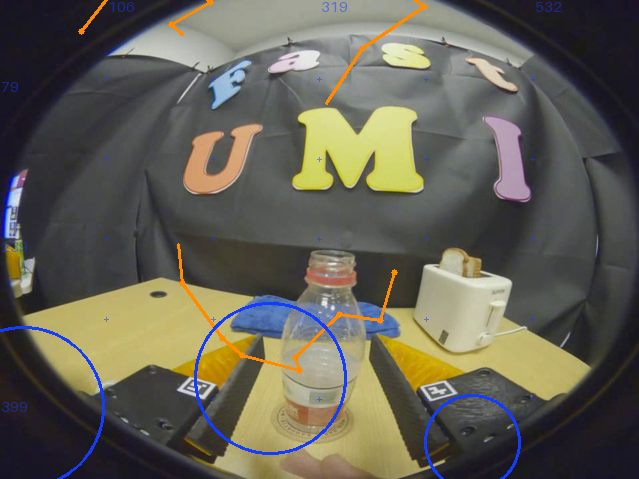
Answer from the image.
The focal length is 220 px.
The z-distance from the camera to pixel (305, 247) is 593 mm.
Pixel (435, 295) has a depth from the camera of 411 mm.
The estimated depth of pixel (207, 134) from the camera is 737 mm.
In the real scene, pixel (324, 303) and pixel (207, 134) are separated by 968 mm, point to point.
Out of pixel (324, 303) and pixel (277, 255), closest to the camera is pixel (324, 303).
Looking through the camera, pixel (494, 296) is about 273 mm away.
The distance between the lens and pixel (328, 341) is 131 mm.
